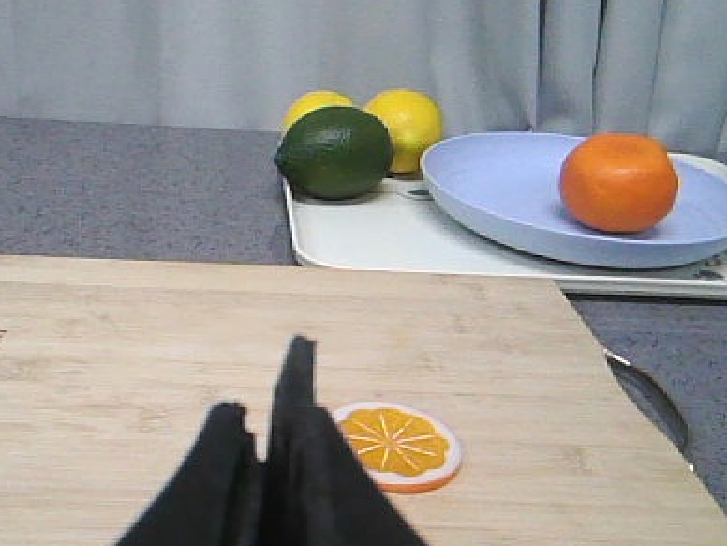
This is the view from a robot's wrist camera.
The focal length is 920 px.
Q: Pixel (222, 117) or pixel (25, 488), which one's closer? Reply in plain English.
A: When pixel (25, 488) and pixel (222, 117) are compared by distance to the camera, the closer is pixel (25, 488).
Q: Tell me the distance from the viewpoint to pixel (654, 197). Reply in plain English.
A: The photo places pixel (654, 197) at a depth of 24.5 inches.
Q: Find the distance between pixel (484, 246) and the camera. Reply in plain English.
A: Pixel (484, 246) lies at roughly 25.0 inches from the camera.
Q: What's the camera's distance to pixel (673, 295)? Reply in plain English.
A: Measured from the camera, pixel (673, 295) is 23.1 inches away.
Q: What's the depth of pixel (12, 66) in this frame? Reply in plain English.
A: From the look of it, pixel (12, 66) is 30.8 inches from the camera.
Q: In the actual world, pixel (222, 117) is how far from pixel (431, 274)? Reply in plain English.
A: The estimated distance from pixel (431, 274) to pixel (222, 117) is 14.1 inches.
